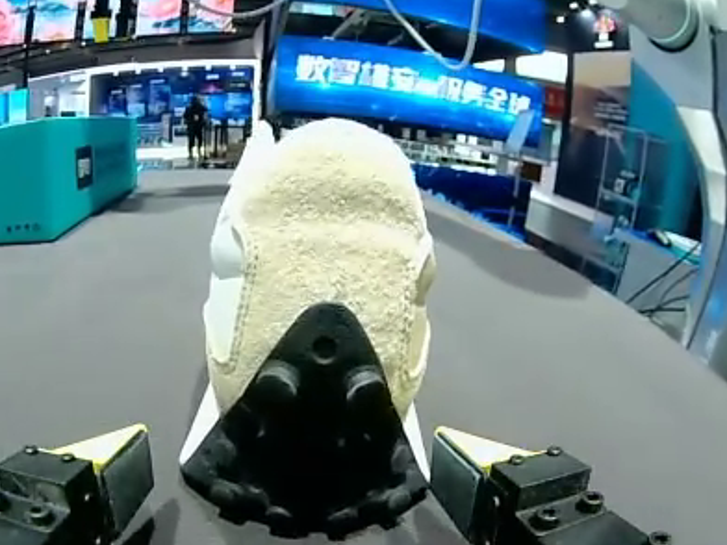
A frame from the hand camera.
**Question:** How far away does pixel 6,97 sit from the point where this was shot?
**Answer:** About 374 centimeters.

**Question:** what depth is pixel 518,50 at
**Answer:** 235 centimeters.

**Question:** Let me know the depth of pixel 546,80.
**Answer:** 372 centimeters, roughly.

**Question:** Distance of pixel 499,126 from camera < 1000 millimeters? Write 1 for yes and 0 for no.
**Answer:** 0

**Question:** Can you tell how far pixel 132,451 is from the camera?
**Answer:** Looks like 8 centimeters.

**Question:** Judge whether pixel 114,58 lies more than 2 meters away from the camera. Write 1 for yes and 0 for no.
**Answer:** 1

